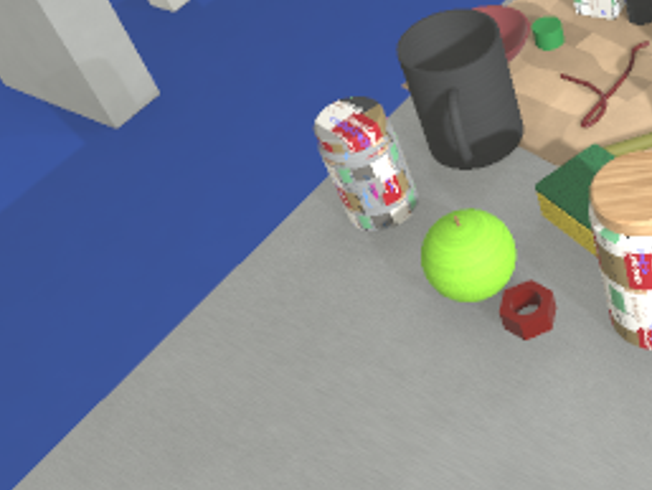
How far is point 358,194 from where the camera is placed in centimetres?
89.7

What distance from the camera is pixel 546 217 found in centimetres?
87.5

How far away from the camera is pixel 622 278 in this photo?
70.3 centimetres

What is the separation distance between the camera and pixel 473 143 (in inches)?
36.52

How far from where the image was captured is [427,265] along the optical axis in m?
0.82

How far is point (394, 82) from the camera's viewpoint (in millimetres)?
2115

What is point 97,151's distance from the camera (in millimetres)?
2244

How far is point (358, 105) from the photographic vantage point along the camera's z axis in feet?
2.91
